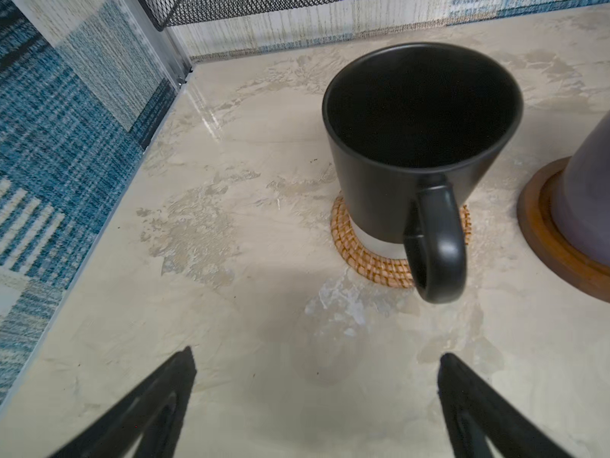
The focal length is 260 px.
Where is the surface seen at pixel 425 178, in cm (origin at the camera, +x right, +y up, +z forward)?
(4.7, 1.9, 9.8)

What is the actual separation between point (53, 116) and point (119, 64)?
0.127 meters

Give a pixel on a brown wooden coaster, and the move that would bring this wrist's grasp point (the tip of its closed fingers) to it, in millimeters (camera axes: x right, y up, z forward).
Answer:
[581, 273], offset (168, 22, 56)

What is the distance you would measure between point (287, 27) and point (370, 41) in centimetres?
13.4

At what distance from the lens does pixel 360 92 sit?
0.147 m

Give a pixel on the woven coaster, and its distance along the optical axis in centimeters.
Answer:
[362, 262], 19.2 centimeters

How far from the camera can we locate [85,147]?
32.3 cm

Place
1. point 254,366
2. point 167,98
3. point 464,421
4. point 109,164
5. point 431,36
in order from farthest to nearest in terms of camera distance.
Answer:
1. point 167,98
2. point 109,164
3. point 431,36
4. point 254,366
5. point 464,421

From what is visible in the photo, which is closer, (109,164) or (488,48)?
(488,48)

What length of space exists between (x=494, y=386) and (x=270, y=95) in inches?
13.65

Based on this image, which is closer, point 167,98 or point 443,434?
point 443,434

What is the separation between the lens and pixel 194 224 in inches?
9.92

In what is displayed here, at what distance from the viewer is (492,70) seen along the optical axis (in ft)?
0.381

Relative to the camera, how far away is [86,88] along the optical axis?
0.324m

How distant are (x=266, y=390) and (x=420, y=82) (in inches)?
8.00

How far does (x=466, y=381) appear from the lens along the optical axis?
0.254 ft

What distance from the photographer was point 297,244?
0.218 meters

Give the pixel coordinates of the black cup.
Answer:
(419,134)

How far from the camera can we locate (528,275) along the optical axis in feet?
0.553

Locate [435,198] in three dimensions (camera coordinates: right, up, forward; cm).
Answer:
(5.3, 1.2, 10.0)
